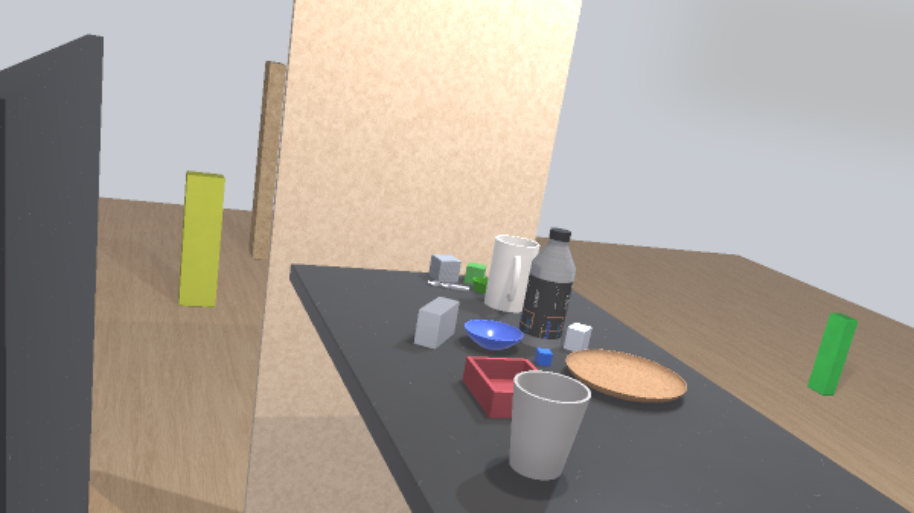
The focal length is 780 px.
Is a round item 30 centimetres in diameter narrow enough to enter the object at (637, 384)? Nope
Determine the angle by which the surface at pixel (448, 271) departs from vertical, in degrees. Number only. 1
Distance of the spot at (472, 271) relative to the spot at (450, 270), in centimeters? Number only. 4
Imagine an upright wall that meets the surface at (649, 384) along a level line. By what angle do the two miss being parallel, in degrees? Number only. 90
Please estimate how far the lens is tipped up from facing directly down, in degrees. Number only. 77
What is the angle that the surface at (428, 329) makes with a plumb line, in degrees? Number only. 0
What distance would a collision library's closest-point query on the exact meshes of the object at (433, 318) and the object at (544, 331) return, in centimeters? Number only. 10
